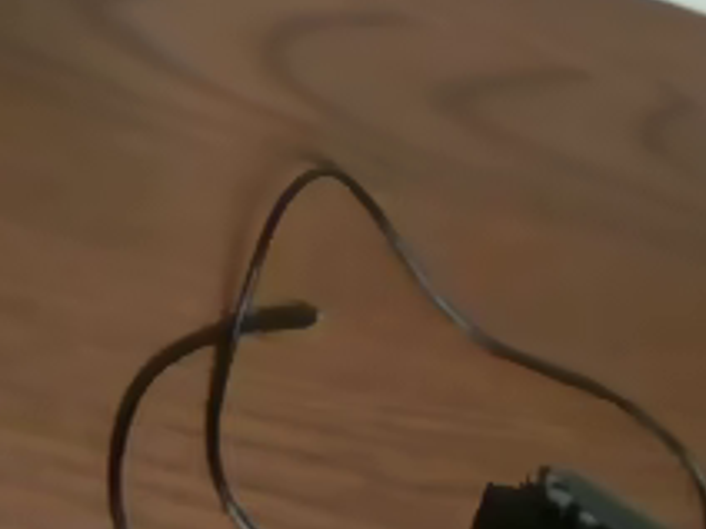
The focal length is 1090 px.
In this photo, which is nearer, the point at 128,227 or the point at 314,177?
the point at 128,227

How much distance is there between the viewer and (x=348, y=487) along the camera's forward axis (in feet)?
1.565

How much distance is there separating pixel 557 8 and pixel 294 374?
11.04 inches

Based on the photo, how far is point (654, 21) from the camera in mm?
671

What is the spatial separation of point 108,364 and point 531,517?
34.8 centimetres

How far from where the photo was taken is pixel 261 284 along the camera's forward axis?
478mm

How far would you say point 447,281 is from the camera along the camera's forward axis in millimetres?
536

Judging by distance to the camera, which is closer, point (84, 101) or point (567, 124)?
point (84, 101)

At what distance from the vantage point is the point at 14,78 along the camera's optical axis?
436 mm

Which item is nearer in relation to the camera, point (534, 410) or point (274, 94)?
point (274, 94)

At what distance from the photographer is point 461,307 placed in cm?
53.6

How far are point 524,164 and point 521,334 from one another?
90 mm

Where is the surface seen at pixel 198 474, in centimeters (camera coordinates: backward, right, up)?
(-44.0, -6.3, -8.4)

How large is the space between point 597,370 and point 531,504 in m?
0.482

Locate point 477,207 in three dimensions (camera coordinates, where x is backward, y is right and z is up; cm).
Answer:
(-55.8, 5.8, 2.9)

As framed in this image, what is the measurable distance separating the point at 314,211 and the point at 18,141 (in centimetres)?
14.2

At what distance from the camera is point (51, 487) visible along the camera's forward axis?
1.327 ft

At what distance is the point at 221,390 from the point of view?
451 millimetres

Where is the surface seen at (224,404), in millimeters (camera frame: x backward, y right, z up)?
(-454, -54, -58)

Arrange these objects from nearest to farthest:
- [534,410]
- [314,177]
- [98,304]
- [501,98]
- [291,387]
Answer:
[98,304] < [291,387] < [314,177] < [534,410] < [501,98]

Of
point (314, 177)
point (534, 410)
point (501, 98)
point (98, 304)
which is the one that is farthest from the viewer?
point (501, 98)

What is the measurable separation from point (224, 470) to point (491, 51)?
0.274 m

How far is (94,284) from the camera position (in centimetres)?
43.4
